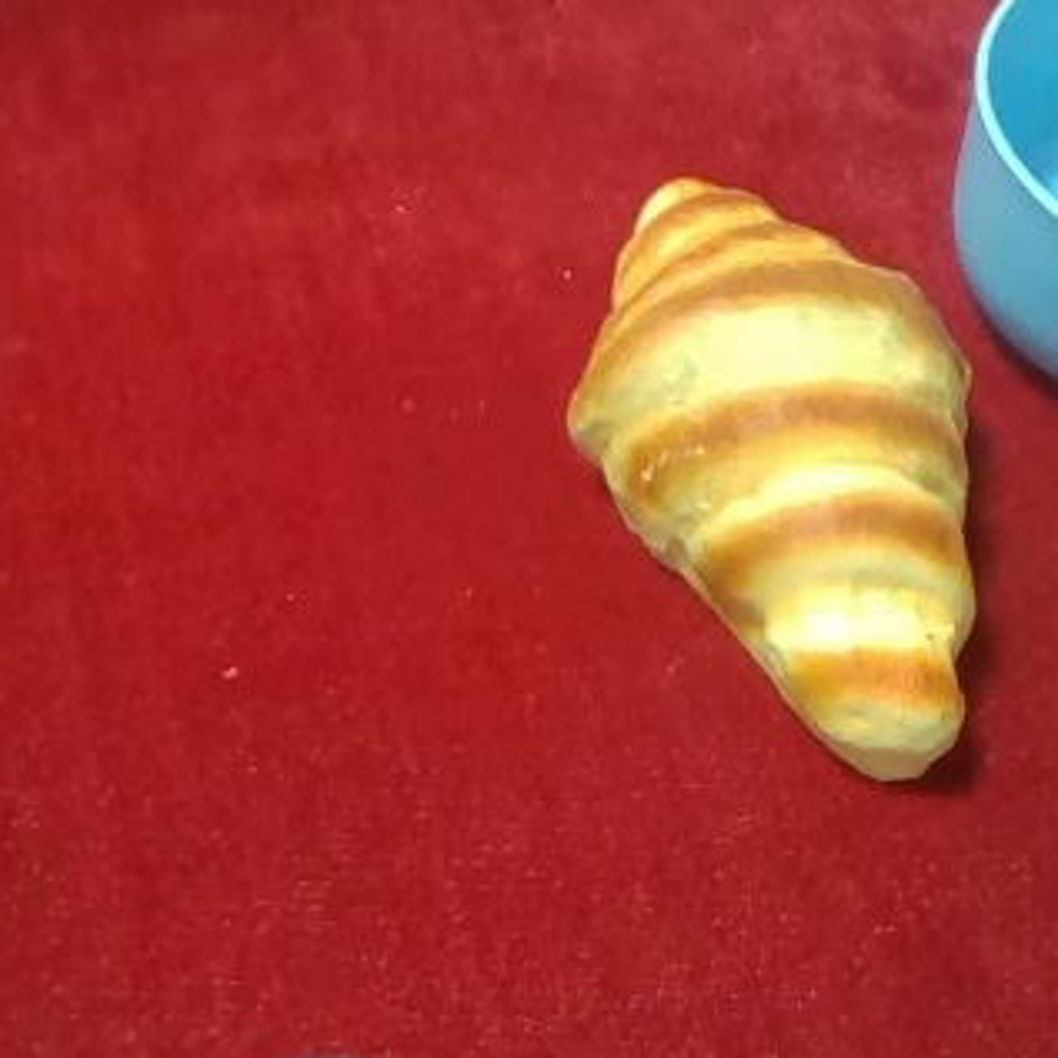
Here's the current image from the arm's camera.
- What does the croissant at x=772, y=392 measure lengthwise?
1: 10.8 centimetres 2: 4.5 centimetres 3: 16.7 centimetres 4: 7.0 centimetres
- 1
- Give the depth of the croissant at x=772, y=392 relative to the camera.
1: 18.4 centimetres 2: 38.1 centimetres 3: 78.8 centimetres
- 2
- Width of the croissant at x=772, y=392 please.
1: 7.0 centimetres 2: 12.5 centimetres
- 1
